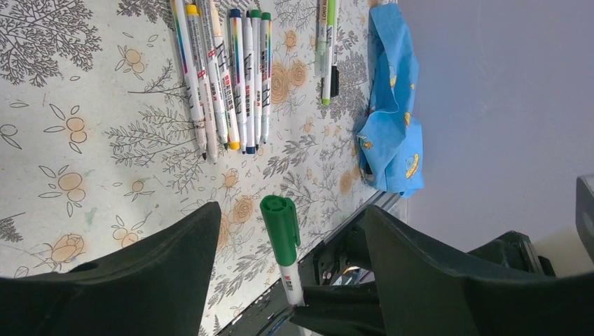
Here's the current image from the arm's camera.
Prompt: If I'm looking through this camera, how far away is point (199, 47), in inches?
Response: The camera is 9 in from point (199, 47).

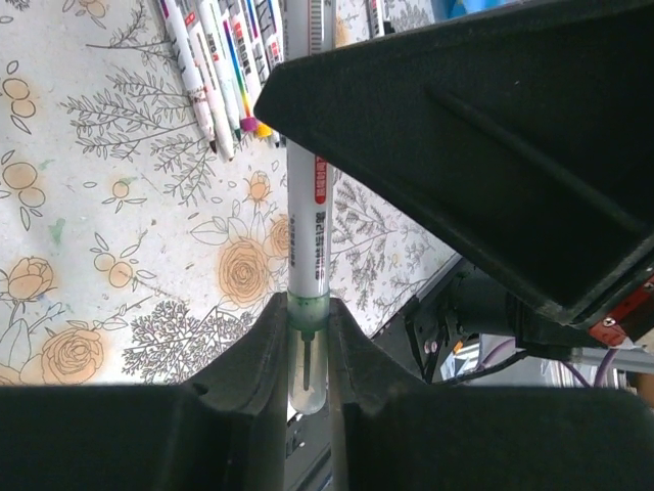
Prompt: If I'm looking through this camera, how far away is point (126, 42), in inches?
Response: The camera is 9 in from point (126, 42).

